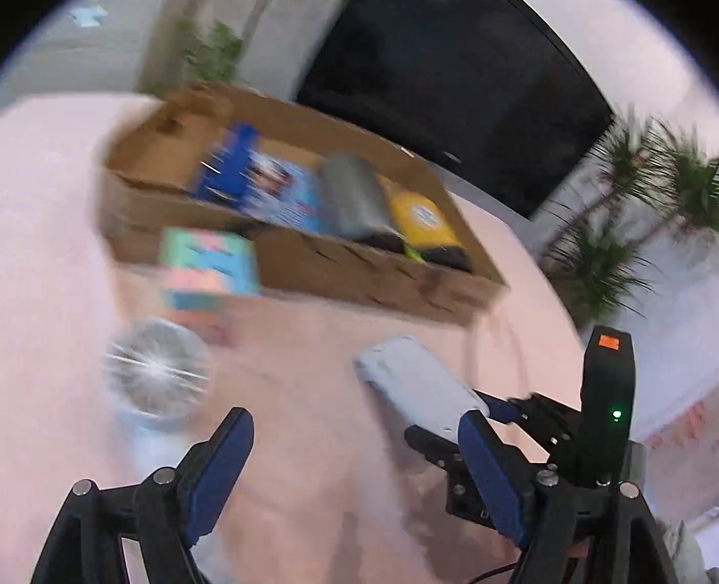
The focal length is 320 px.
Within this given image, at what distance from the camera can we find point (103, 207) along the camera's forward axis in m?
0.182

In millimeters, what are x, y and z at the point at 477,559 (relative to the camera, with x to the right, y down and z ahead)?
(102, 220, 180)

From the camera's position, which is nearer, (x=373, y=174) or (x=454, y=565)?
(x=454, y=565)

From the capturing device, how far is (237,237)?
0.685 feet

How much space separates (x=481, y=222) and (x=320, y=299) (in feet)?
2.073

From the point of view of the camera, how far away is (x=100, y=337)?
0.533 ft

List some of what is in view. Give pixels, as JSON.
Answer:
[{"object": "small fan", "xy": [158, 373]}]

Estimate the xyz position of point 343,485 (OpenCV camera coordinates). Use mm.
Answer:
(-10, 130, 186)

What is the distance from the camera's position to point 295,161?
47.2 centimetres

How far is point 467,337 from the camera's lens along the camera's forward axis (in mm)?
379

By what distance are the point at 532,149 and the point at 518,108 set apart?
18.8 cm

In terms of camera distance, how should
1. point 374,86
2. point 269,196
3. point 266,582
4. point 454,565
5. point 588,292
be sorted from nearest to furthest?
point 266,582 < point 454,565 < point 269,196 < point 374,86 < point 588,292

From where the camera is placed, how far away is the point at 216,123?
14.09 inches

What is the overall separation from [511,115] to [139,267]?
1.143 meters

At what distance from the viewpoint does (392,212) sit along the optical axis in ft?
1.034

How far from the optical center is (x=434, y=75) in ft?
2.553

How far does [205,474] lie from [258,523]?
0.119 meters

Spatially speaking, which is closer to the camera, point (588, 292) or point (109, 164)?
point (109, 164)
